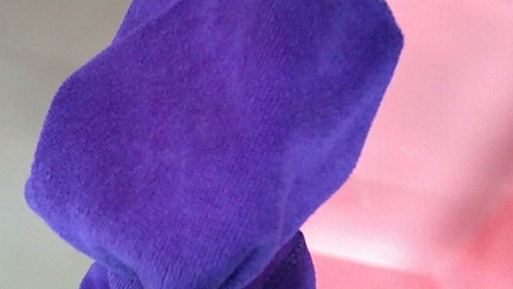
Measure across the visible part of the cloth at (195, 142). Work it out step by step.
Actual size ≈ 9.0 cm
Edges: (53, 101), (342, 184)
Size in the image = √((342 − 53)² + (184 − 101)²) = 301 px
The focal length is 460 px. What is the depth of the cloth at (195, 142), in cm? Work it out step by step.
Distance = focal length × actual size / size in the image = 460 × 9.0 / 301 = 13.8 cm
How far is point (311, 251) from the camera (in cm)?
48.5
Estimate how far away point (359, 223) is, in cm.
45.8
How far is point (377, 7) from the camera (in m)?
0.12
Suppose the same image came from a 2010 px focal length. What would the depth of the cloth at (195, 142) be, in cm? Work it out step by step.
Distance = focal length × actual size / size in the image = 2010 × 9.0 / 301 = 60.1 cm
